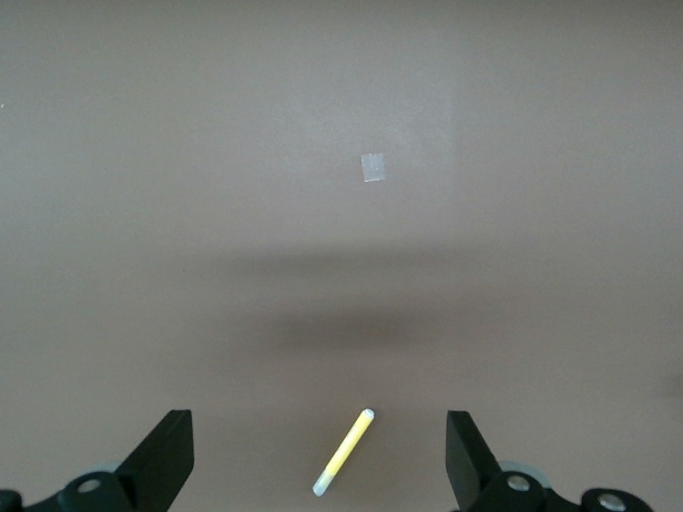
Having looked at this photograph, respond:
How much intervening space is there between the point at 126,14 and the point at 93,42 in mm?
48

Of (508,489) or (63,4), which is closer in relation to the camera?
(508,489)

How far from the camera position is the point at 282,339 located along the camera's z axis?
1.706 ft

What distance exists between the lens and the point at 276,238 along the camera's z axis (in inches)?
19.68

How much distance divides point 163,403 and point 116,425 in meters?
0.07

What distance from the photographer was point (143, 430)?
0.55m

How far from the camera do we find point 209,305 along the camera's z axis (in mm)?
516

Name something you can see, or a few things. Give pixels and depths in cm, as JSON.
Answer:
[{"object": "yellow pen", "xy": [344, 453], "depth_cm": 53.4}]

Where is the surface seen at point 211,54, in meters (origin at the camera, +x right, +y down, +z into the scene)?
(-0.142, -0.220, 0.469)

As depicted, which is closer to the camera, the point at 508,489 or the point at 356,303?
the point at 508,489

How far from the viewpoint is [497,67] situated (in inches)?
18.18

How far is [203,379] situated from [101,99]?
0.35m

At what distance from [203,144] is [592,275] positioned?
0.47 metres

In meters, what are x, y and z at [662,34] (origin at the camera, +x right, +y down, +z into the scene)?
(0.342, -0.236, 0.451)

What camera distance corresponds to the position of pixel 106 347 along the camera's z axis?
529 mm

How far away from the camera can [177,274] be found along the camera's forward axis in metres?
0.51

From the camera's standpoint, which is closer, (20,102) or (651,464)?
(20,102)

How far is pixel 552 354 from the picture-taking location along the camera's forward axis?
0.51 metres
